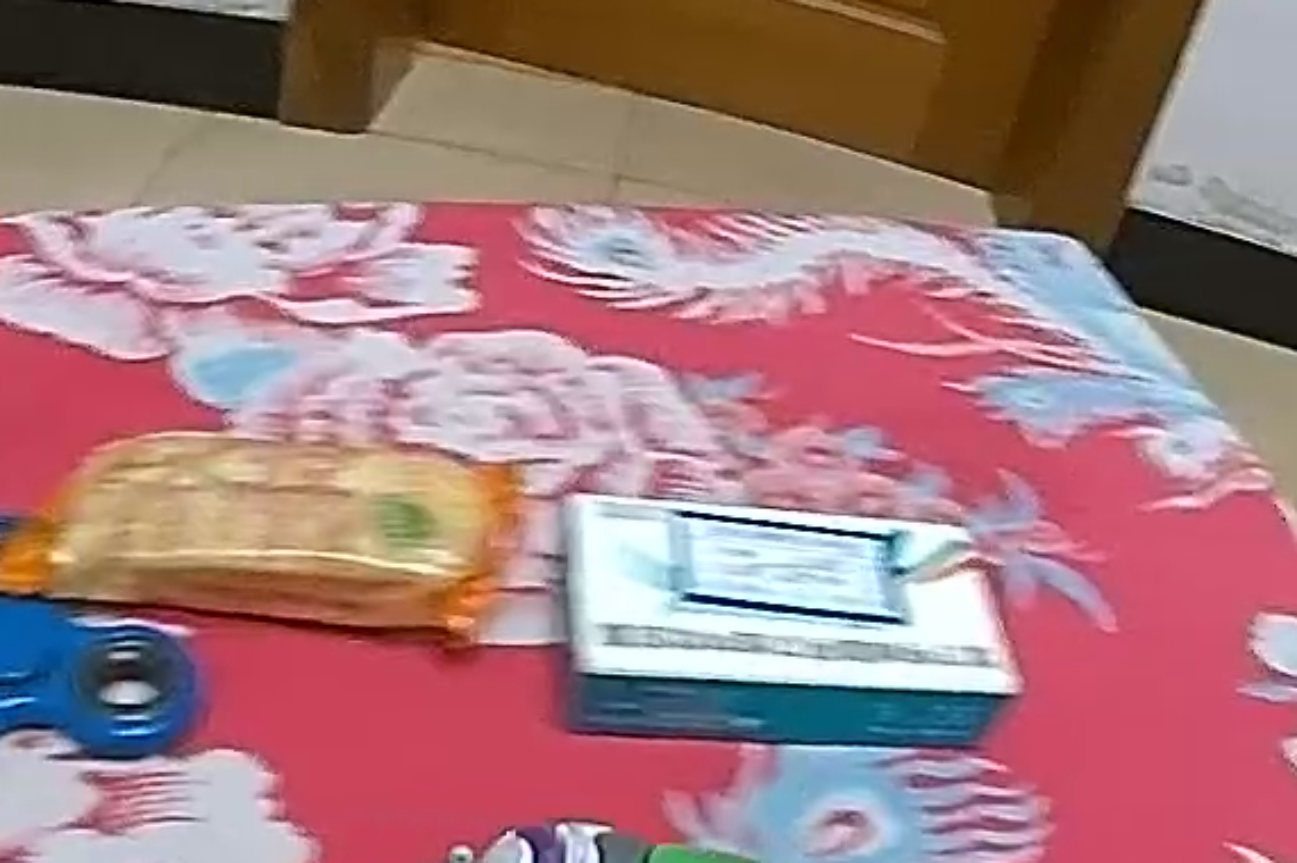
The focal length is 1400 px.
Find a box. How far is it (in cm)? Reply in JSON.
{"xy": [737, 625], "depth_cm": 27.3}
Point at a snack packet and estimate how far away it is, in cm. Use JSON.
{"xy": [169, 523], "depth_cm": 25.9}
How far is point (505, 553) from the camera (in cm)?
28.0
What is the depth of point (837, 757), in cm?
27.9
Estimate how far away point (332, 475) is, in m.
0.275
